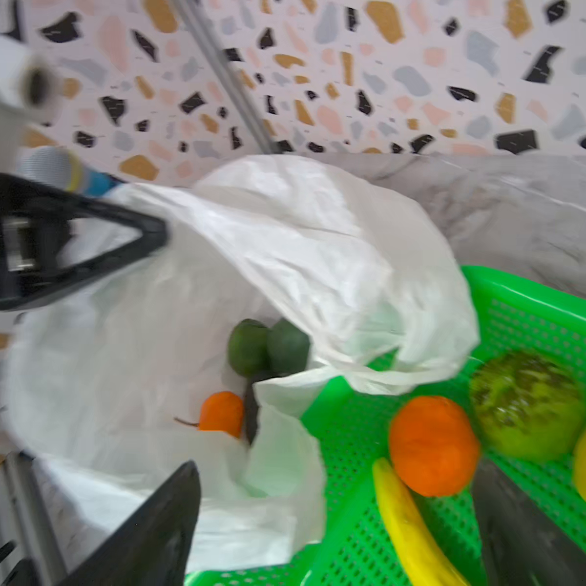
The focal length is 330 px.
To drag the banana toward the centre of the photo, which way should it be pulled, right or left?
A. right B. left
B.
As the wrist camera sees it, which direction, left or right, brings the gripper toward contact with the banana?
A. right B. left
A.
